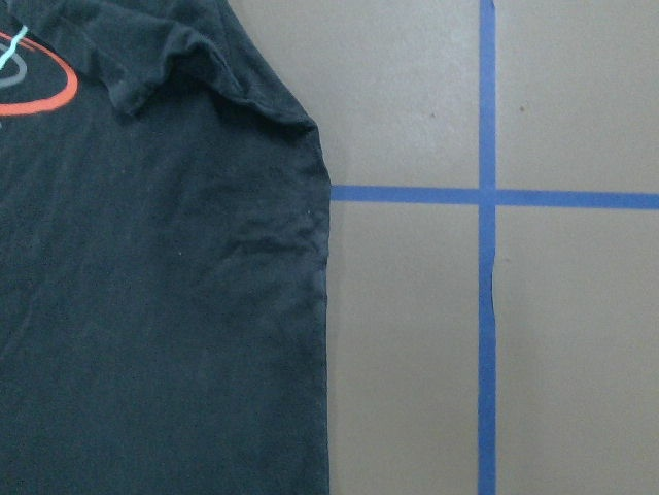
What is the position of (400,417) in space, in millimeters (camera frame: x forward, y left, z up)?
(266, -39, -95)

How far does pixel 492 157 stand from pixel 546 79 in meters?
0.061

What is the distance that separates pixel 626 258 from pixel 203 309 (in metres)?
0.248

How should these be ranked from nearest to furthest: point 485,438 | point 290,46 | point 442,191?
point 485,438 < point 442,191 < point 290,46

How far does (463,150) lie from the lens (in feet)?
0.954

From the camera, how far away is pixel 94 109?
309mm

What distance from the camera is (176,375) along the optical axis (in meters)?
0.274

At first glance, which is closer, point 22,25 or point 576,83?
point 576,83

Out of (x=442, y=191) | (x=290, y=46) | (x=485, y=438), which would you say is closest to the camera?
(x=485, y=438)

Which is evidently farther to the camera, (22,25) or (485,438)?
(22,25)

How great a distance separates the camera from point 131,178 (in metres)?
0.296

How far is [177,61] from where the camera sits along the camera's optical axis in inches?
11.70

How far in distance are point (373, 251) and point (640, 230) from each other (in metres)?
0.156

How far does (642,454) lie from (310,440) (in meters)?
0.180

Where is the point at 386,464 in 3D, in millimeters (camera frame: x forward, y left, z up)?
(262, -31, -120)

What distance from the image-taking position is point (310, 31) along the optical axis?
31.2 centimetres

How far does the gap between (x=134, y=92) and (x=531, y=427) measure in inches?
12.25

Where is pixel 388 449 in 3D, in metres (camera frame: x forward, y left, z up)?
(0.263, -0.032, -0.112)

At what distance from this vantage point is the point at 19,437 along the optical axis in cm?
26.5

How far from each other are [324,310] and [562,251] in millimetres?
143

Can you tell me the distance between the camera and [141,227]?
29.0 cm

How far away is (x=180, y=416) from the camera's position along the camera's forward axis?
0.886 ft

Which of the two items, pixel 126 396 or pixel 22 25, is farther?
pixel 22 25
